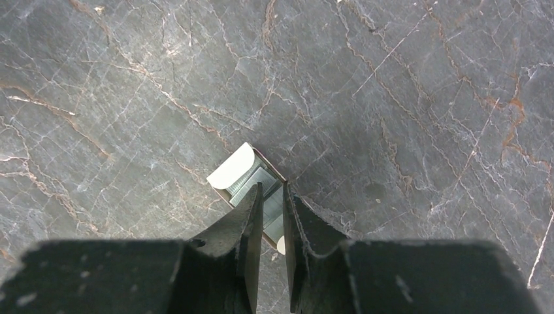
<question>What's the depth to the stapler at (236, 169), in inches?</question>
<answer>~5.8 in</answer>
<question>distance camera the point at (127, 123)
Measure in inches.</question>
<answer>~6.1 in</answer>
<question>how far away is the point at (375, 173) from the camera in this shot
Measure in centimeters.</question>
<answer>~17.5 cm</answer>
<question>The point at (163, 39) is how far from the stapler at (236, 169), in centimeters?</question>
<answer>~7.9 cm</answer>
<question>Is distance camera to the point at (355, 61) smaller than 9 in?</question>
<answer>Yes</answer>
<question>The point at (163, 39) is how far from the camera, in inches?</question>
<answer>~5.9 in</answer>
